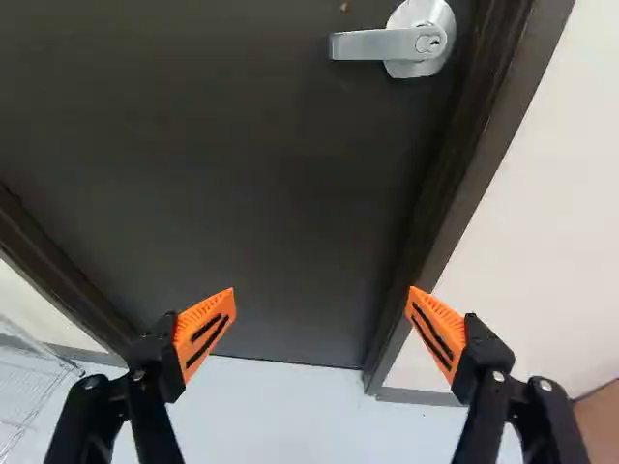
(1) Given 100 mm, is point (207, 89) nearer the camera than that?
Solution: no
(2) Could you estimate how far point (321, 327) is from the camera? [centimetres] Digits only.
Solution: 69
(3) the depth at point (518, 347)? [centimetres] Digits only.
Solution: 56
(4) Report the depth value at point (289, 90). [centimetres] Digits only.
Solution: 32
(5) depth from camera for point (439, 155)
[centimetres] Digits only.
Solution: 33
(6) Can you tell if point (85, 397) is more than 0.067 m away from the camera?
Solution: yes
